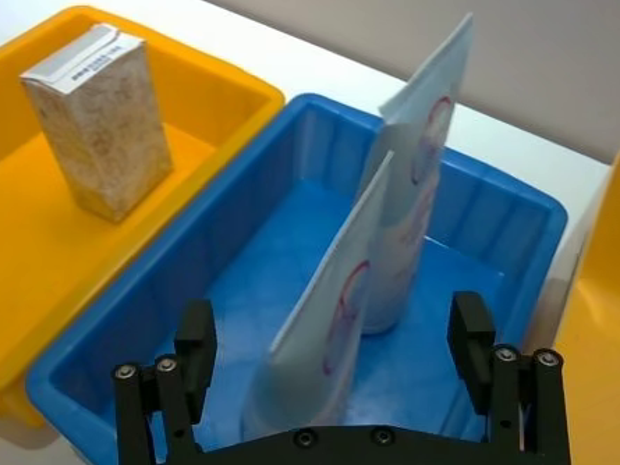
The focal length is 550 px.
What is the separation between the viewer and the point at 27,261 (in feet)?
1.096

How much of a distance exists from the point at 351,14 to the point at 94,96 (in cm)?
26.6

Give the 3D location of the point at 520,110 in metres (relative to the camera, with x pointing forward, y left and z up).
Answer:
(0.459, -0.176, 0.102)

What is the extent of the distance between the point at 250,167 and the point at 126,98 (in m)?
0.080

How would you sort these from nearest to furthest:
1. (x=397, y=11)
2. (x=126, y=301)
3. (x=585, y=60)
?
1. (x=126, y=301)
2. (x=585, y=60)
3. (x=397, y=11)

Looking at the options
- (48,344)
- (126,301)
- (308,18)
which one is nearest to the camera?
(48,344)

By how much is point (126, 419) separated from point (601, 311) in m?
0.306

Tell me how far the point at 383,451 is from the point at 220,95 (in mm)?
294

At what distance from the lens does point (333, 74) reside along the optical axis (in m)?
0.488

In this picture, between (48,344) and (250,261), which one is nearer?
(48,344)

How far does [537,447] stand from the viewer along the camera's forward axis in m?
0.129

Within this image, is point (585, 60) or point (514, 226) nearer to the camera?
point (514, 226)

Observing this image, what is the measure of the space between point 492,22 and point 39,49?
1.070 feet

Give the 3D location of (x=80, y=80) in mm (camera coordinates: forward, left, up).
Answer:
(280, 117, 77)

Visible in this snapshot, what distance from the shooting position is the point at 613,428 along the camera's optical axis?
29.8 cm

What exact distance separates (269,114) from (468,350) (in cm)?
21.4

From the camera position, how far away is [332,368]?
16.9cm

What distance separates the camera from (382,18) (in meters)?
0.464

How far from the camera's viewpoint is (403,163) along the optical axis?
20.0cm

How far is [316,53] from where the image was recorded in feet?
1.665

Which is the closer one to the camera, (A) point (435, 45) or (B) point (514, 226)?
(B) point (514, 226)

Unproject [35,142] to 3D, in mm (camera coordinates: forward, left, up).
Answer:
(389, 194, 64)

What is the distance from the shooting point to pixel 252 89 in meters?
0.347
